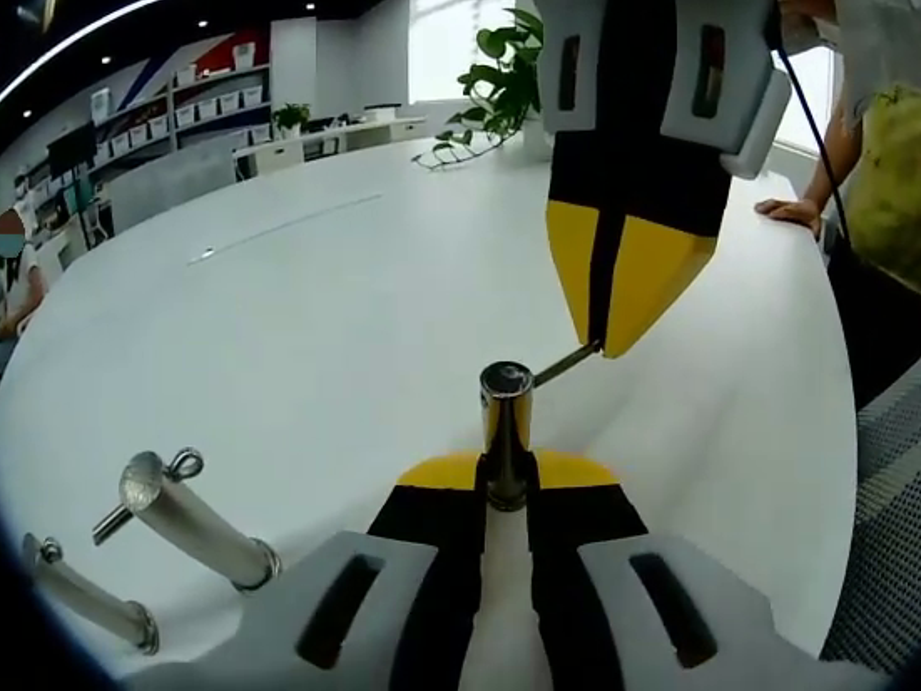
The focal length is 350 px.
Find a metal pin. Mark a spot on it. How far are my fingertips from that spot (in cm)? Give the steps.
Where the fingertips would meet: at (510, 463), depth ≈ 11.6 cm
Metal pin: at (507, 383), depth ≈ 8.9 cm
Ahead = object depth - fingertip depth = 8.9 - 11.6 = -2.7 cm
Right of the fingertips ≈ -0.2 cm
Down from the fingertips ≈ -3.6 cm
Straight-line distance = √(ahead² + right² + down²) = √((-2.7)² + (-0.2)² + (-3.6)²) = 4.5 cm
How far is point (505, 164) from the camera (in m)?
0.671
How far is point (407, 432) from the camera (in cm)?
14.3
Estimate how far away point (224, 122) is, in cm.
311.8
